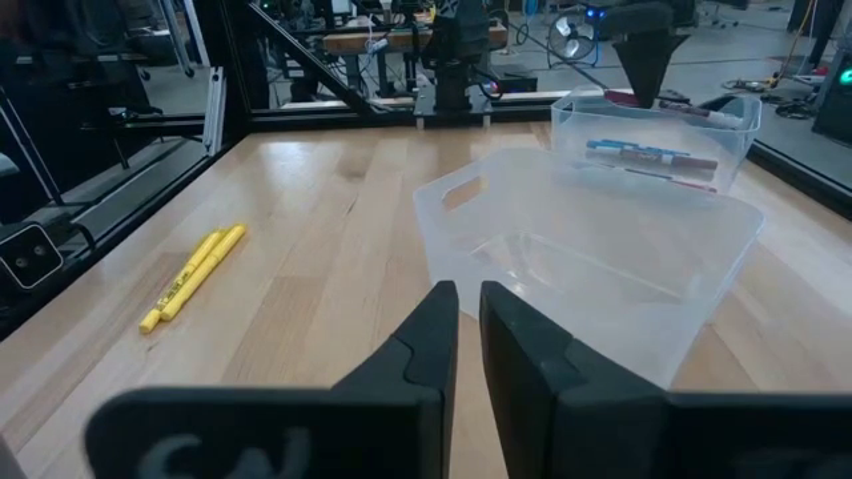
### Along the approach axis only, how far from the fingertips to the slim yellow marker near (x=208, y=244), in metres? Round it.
0.28 metres in the pointing direction.

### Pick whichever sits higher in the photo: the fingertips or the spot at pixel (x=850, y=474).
The fingertips are higher in the photo.

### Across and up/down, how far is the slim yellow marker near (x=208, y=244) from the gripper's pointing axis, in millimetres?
Go 215 millimetres to the left and 90 millimetres down.

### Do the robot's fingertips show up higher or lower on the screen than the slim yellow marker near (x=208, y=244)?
In the shot, the robot's fingertips appear lower than the slim yellow marker near (x=208, y=244).

